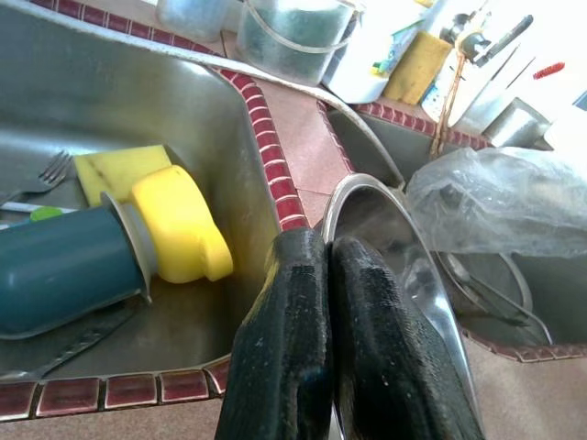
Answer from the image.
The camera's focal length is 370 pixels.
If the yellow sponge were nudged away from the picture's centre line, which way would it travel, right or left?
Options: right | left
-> left
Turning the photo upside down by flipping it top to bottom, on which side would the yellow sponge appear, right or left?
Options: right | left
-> left
